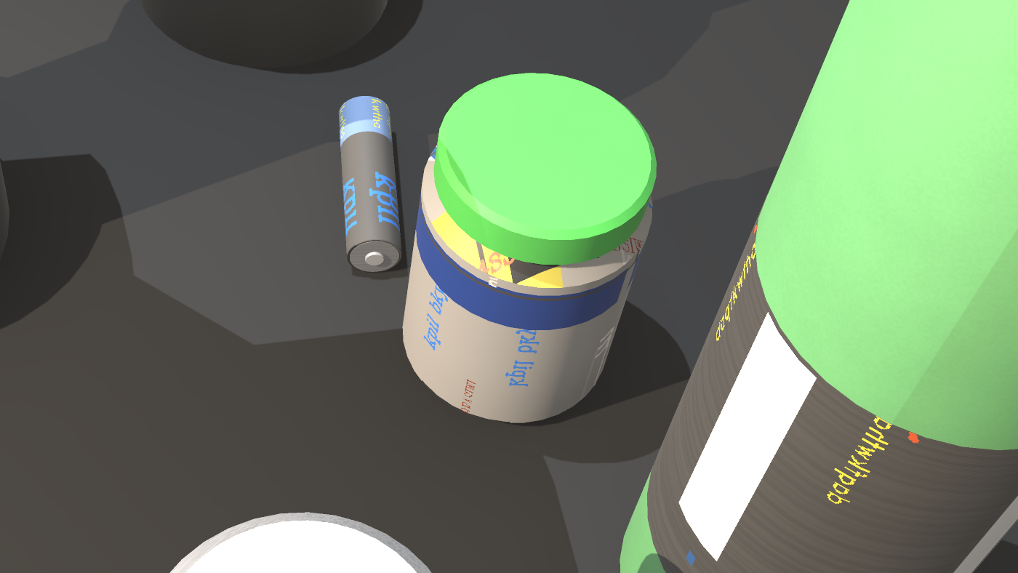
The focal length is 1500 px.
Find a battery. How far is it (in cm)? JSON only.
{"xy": [369, 185], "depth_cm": 50.5}
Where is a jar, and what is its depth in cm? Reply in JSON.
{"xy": [526, 245], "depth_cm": 40.4}
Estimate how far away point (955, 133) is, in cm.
25.3
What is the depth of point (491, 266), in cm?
41.4
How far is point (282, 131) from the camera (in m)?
0.539
